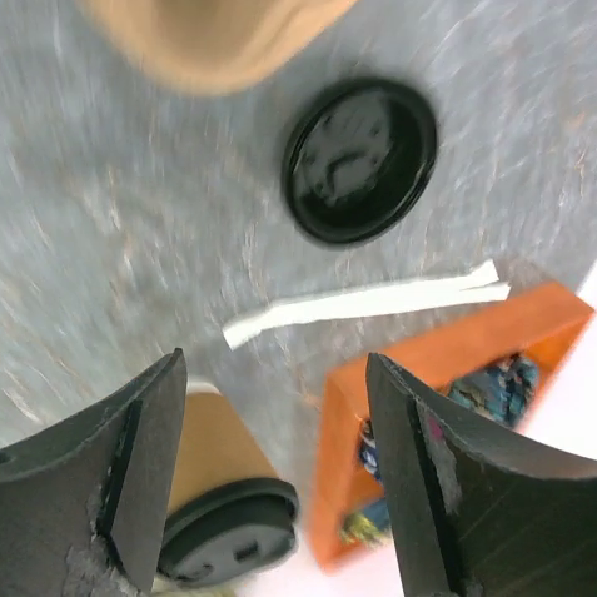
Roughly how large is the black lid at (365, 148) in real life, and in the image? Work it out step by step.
Real span ≈ 8.3 cm
Opposite edges: (315, 237), (401, 85)
Span in the image = √((401 − 315)² + (237 − 85)²) = 175 px
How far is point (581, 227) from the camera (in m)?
0.434
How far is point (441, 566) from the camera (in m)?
0.083
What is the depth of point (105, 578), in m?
0.083
